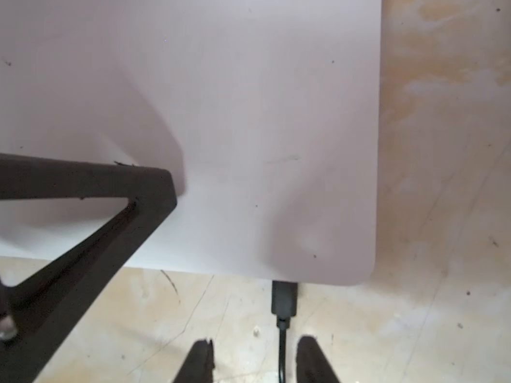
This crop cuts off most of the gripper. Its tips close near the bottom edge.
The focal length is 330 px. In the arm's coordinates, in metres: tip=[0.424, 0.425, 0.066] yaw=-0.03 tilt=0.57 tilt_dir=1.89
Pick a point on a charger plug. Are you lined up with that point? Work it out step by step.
Charger plug: at (285, 299)
Where the gripper would land: (273, 319)
Error right in the image ≈ 0.005 m
Error up in the image ≈ 0.008 m
Image right, in the arm's axes = (cos(yaw), sin(yaw)) = (cos(-0.03), sin(-0.03)) = (1.000, -0.030)
Image up, in the arm's axes = (-sin(yaw), cos(yaw)) = (0.030, 1.000)
Move = error right × image right + error up × image up = 0.005 × (1.000, -0.030) + 0.008 × (0.030, 1.000) = (0.005, 0.008) m
Target = tip + move = (0.424, 0.425) + (0.005, 0.008) = (0.429, 0.433) m
Length of the move = √(0.005² + 0.008²) = 0.009 m
Lined up (within 0.02 m)? 0.009 < 0.02, so yes
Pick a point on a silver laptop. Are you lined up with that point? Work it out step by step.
Silver laptop: at (160, 89)
Where the gripper would land: (273, 319)
Error right in the image ≈ -0.048 m
Error up in the image ≈ 0.091 m
Image right, in the arm's axes = (cos(yaw), sin(yaw)) = (cos(-0.03), sin(-0.03)) = (1.000, -0.030)
Image up, in the arm's axes = (-sin(yaw), cos(yaw)) = (0.030, 1.000)
Move = error right × image right + error up × image up = -0.048 × (1.000, -0.030) + 0.091 × (0.030, 1.000) = (-0.045, 0.092) m
Target = tip + move = (0.424, 0.425) + (-0.045, 0.092) = (0.379, 0.517) m
Length of the move = √((-0.045)² + 0.092²) = 0.102 m
Lined up (within 0.02 m)? 0.102 ≥ 0.02, so no
